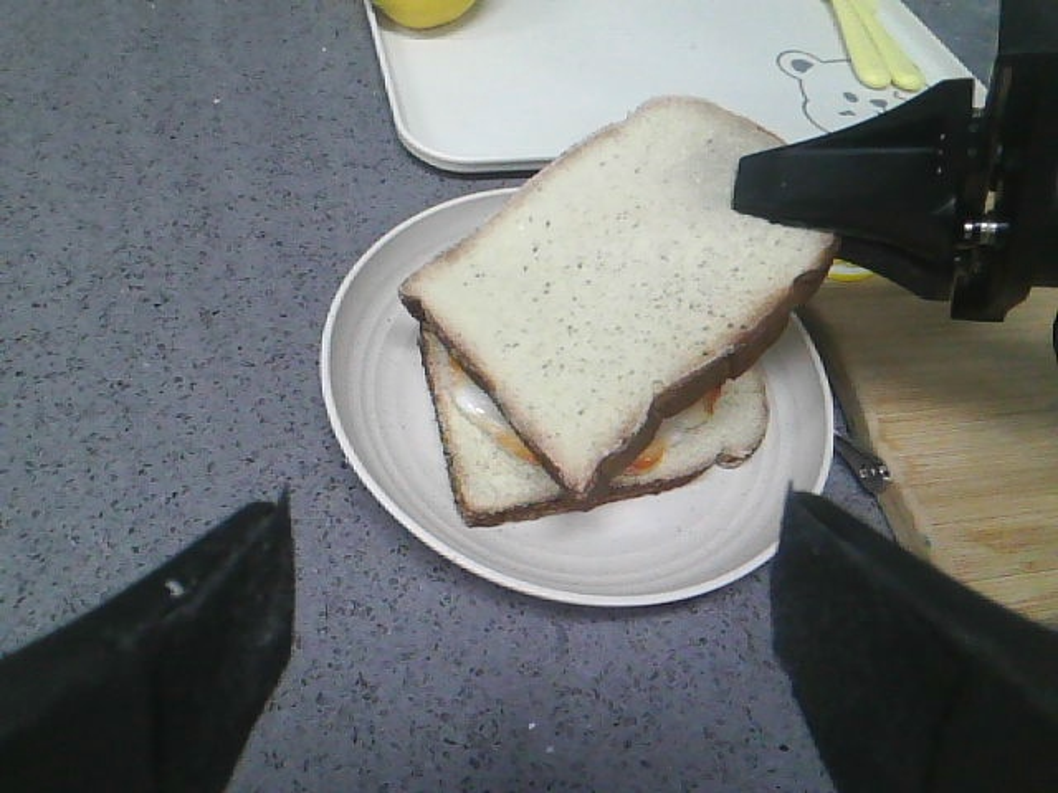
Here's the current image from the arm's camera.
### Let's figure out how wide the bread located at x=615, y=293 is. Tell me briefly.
11.0 cm or so.

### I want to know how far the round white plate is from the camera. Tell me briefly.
About 29.3 cm from the camera.

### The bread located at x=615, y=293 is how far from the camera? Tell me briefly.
Around 27.2 cm.

